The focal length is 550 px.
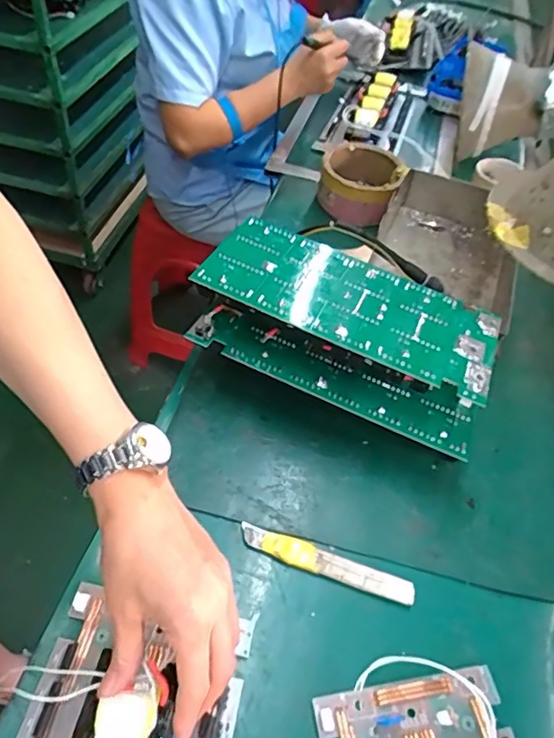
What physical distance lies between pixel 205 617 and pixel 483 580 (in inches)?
10.95

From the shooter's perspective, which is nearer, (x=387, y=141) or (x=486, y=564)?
(x=486, y=564)

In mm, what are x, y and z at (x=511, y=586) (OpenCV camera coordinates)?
(204, 189, 476)

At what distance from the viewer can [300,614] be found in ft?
1.45

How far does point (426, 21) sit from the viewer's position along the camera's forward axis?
134.9 centimetres

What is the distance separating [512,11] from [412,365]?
1583mm

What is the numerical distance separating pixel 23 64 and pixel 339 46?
81.2 cm

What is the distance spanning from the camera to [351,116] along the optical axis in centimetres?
95.2

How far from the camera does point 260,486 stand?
1.678 feet

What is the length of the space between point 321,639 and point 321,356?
0.26 meters

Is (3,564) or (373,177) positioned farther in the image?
(3,564)

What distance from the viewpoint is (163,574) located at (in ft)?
1.03

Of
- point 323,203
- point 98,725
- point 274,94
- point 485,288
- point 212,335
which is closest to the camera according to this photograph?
point 98,725

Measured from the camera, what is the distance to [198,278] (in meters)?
0.52

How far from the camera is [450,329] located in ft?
1.77

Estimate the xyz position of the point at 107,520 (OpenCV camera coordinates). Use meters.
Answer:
(-0.100, 0.089, 0.321)

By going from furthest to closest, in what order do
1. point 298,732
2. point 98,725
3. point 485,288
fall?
1. point 485,288
2. point 298,732
3. point 98,725

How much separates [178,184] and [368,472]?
0.81m

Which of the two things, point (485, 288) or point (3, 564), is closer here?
point (485, 288)

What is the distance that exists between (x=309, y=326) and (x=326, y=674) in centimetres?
28.3

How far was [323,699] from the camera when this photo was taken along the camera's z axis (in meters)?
0.40

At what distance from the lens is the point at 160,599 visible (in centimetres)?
31.2

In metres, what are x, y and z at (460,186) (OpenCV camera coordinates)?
(0.256, -0.256, 0.766)
